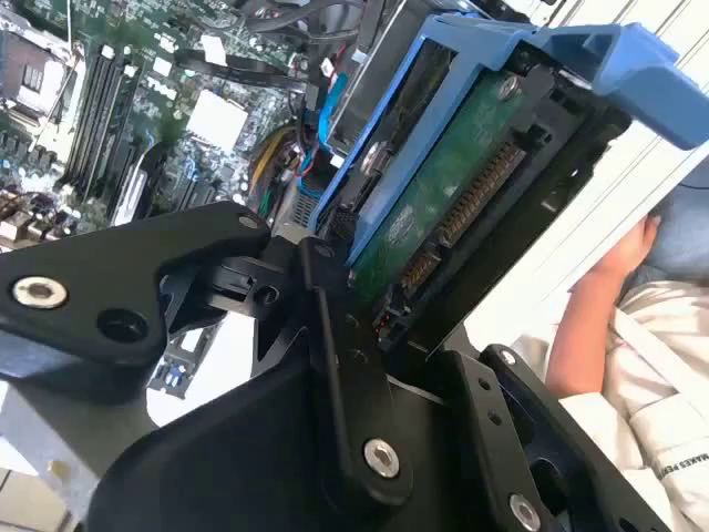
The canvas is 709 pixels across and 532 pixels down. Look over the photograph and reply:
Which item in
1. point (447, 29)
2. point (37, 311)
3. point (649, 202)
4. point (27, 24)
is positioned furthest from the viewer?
point (649, 202)

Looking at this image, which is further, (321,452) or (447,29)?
(447,29)

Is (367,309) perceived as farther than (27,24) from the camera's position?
No

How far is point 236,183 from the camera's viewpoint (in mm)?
439

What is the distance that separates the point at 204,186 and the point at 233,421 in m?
0.409

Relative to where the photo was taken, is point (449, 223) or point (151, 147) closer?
point (449, 223)

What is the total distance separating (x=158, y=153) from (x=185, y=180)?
0.055m

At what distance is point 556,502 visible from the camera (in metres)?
0.091

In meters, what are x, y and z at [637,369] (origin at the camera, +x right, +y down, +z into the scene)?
(0.420, 0.155, 0.641)

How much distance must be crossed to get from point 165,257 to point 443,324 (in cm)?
6.2

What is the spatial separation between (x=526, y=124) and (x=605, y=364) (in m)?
0.711

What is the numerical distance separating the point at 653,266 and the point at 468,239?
0.830 meters

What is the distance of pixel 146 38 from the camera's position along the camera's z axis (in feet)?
1.215

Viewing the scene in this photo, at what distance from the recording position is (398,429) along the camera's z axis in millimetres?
70

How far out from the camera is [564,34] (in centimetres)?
8.0

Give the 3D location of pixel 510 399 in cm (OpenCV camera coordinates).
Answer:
(3.9, 3.3, 10.8)

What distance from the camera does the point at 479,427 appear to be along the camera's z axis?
0.081 m

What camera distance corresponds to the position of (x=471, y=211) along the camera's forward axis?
9.2 centimetres

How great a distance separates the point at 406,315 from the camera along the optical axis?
103 mm

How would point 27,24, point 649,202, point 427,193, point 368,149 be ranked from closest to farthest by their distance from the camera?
point 427,193 < point 368,149 < point 27,24 < point 649,202

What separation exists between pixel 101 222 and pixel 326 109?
0.278 metres

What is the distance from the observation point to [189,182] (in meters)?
0.435

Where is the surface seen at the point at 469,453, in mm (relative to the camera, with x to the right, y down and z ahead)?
(21, 34, 78)
